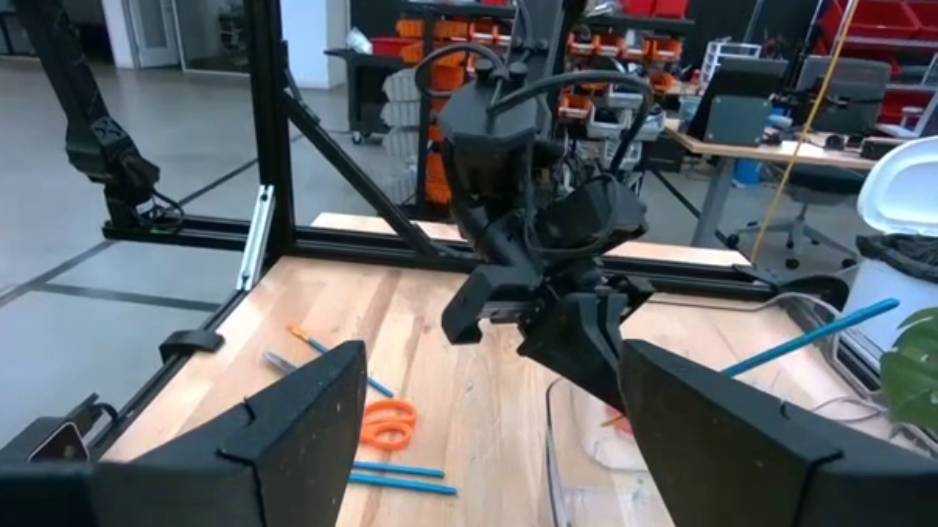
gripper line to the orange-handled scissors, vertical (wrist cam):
23.2cm down
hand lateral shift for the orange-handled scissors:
6.0cm left
